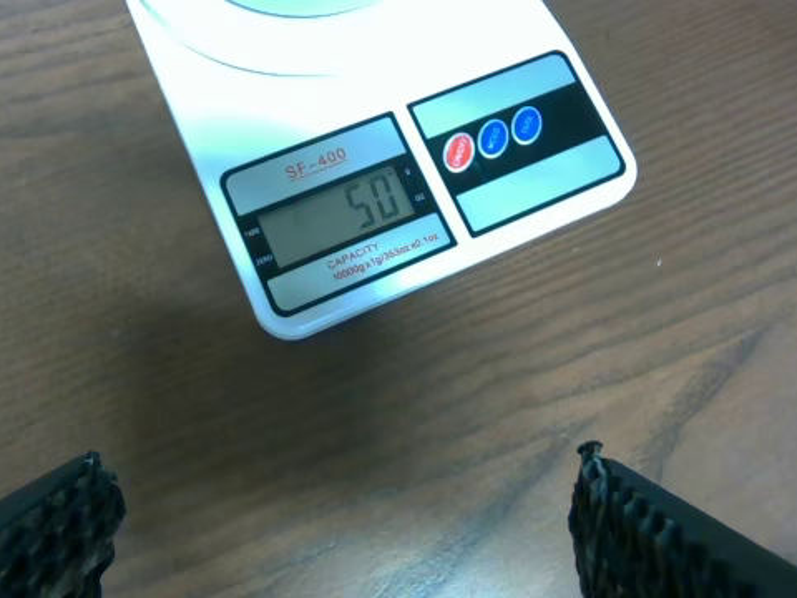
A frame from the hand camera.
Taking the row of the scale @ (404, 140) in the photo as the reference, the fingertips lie below it.
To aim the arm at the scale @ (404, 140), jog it 21 mm to the right and 38 mm up.
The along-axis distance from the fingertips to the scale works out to 131 mm.
